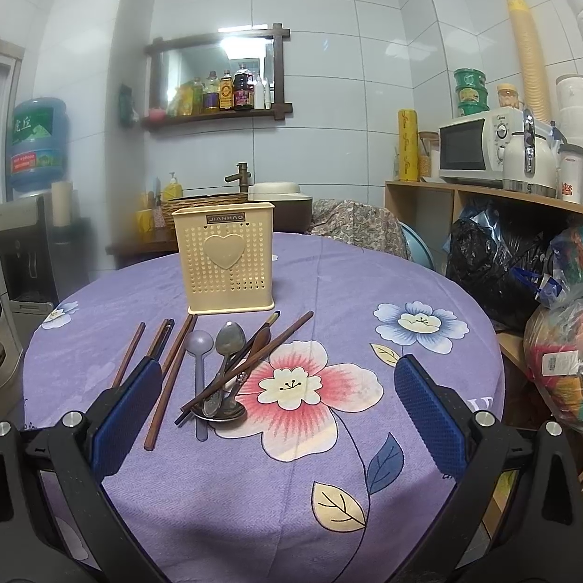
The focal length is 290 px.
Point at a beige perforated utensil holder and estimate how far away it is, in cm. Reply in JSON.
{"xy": [223, 242], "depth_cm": 39.4}
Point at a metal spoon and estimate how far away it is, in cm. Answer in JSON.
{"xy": [199, 344], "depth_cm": 32.8}
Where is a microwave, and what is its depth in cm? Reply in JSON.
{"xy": [473, 141], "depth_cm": 76.2}
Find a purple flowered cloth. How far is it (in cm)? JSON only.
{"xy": [324, 486], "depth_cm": 16.0}
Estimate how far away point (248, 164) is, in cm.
138.5
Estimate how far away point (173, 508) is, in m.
0.139
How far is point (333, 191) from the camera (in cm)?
143.8
